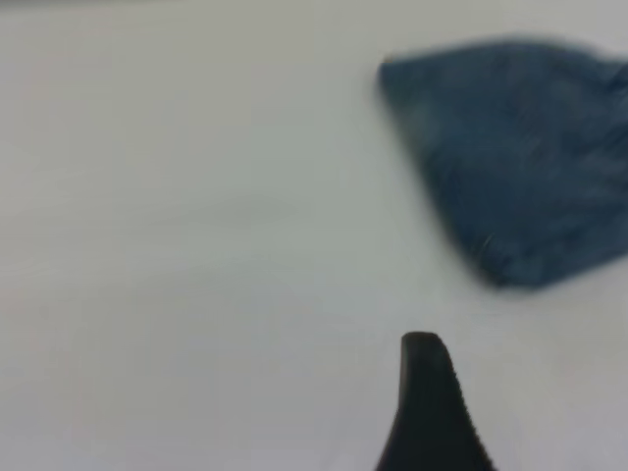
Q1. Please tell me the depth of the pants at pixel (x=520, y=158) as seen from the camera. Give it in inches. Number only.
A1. 21.7

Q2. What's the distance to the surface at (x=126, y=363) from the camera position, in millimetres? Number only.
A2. 440

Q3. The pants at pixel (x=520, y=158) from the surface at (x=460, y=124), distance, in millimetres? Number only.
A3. 63

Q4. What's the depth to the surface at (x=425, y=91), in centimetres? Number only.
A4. 58.5

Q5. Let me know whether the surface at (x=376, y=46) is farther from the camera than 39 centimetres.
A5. Yes

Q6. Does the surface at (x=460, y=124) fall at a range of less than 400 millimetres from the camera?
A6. No

